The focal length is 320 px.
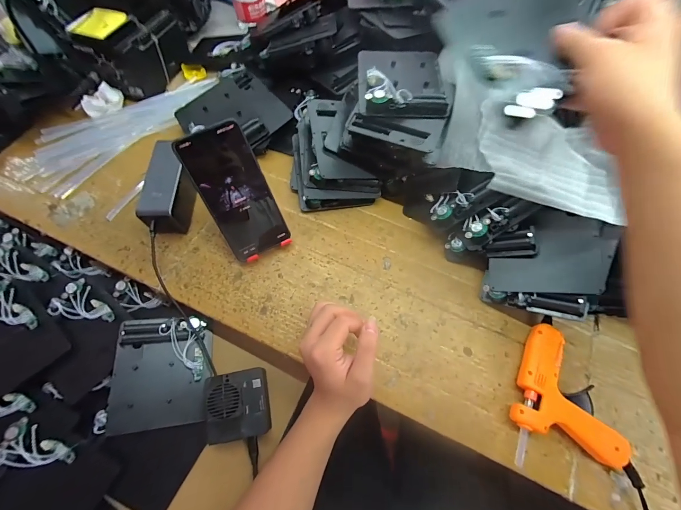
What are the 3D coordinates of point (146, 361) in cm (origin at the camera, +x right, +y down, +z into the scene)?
(-25.5, 14.0, 41.5)

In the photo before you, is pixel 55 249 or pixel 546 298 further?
pixel 55 249

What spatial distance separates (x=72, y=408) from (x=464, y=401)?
18.88 inches

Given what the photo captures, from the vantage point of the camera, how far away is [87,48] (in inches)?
19.87

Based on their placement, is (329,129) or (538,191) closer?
(538,191)

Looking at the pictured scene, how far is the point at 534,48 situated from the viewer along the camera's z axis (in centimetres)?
29.4

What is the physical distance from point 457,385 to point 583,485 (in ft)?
0.514

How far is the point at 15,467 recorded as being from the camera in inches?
14.06

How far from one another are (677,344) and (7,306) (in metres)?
0.710

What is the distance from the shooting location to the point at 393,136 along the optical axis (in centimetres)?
38.1

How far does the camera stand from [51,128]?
57.0 centimetres

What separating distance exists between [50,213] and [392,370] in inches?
21.76

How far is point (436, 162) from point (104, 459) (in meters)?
0.542

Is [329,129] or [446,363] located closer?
[446,363]

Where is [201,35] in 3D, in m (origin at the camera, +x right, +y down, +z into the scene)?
(-0.282, -0.445, 0.639)

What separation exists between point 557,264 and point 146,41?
695 mm

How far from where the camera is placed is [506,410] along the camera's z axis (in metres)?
0.359

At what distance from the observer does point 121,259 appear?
1.448 feet

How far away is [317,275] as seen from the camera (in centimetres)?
42.9

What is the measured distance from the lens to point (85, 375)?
40.5 cm

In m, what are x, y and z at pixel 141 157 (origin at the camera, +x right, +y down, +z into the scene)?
(-0.320, -0.156, 0.507)
